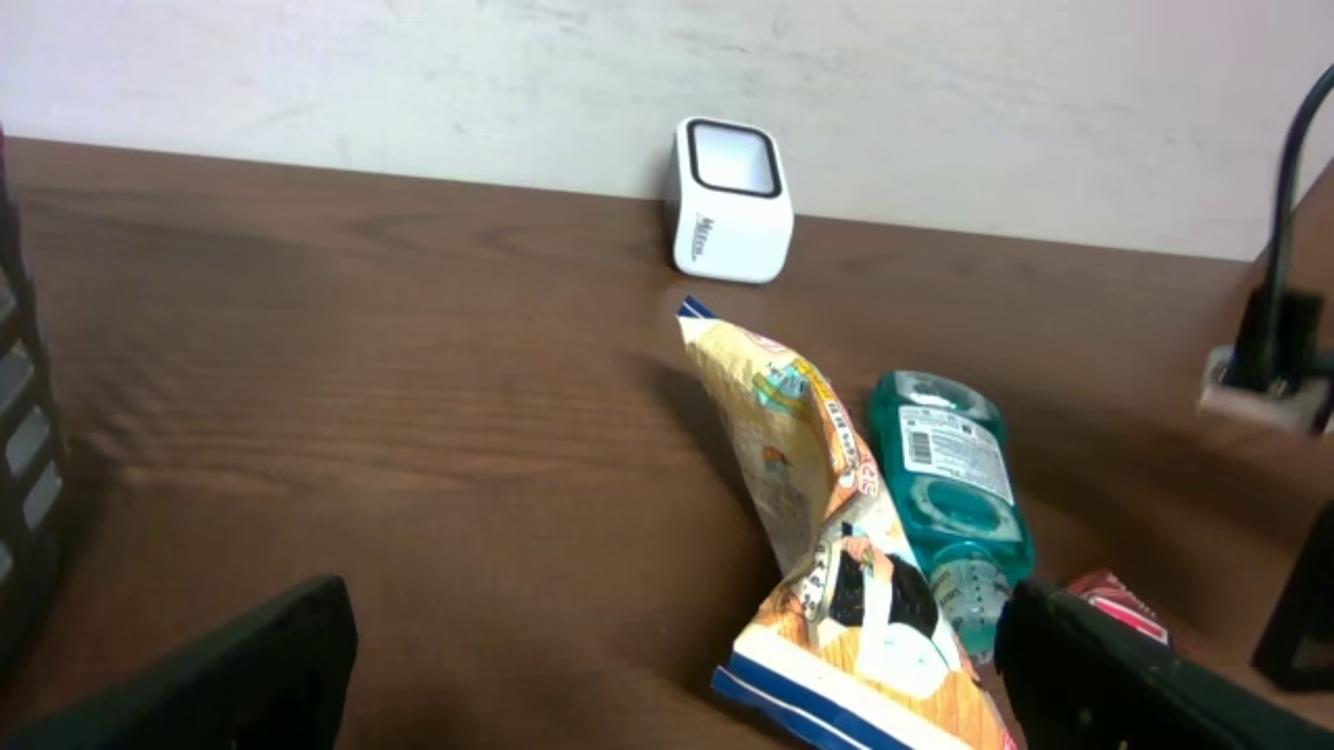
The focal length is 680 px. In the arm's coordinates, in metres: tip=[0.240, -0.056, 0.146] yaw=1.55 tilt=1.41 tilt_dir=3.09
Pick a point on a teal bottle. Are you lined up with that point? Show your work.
Teal bottle: pixel (949, 490)
Where the gripper would land if lowered straight down: below the image
Error right in the image ≈ 0.163 m
Error up in the image ≈ 0.177 m
Image right, in the arm's axes = (cos(yaw), sin(yaw)) = (cos(1.55), sin(1.55)) = (0.021, 1.000)
Image up, in the arm's axes = (-sin(yaw), cos(yaw)) = (-1.000, 0.021)
Move = error right × image right + error up × image up = 0.163 × (0.021, 1.000) + 0.177 × (-1.000, 0.021) = (-0.174, 0.167) m
New position = tip + move = (0.240, -0.056) + (-0.174, 0.167) = (0.066, 0.111) m
Length of the move = √((-0.174)² + 0.167²) = 0.241 m
Lined up (within 0.02 m)? 0.241 ≥ 0.02, so no
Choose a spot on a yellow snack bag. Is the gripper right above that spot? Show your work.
Yellow snack bag: pixel (834, 544)
Where the gripper would land if lowered straight down: below the image
Error right in the image ≈ 0.075 m
Error up in the image ≈ 0.096 m
Image right, in the arm's axes = (cos(yaw), sin(yaw)) = (cos(1.55), sin(1.55)) = (0.021, 1.000)
Image up, in the arm's axes = (-sin(yaw), cos(yaw)) = (-1.000, 0.021)
Move = error right × image right + error up × image up = 0.075 × (0.021, 1.000) + 0.096 × (-1.000, 0.021) = (-0.094, 0.077) m
New position = tip + move = (0.240, -0.056) + (-0.094, 0.077) = (0.146, 0.021) m
Length of the move = √((-0.094)² + 0.077²) = 0.122 m
Lined up (within 0.02 m)? 0.122 ≥ 0.02, so no
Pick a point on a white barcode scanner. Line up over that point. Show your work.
White barcode scanner: pixel (730, 198)
Where the gripper would land if lowered straight down: below the image
Error right in the image ≈ 0.061 m
Error up in the image ≈ 0.423 m
Image right, in the arm's axes = (cos(yaw), sin(yaw)) = (cos(1.55), sin(1.55)) = (0.021, 1.000)
Image up, in the arm's axes = (-sin(yaw), cos(yaw)) = (-1.000, 0.021)
Move = error right × image right + error up × image up = 0.061 × (0.021, 1.000) + 0.423 × (-1.000, 0.021) = (-0.422, 0.070) m
New position = tip + move = (0.240, -0.056) + (-0.422, 0.070) = (-0.182, 0.014) m
Length of the move = √((-0.422)² + 0.070²) = 0.428 m
Lined up before moving (within 0.02 m)? 0.428 ≥ 0.02, so no
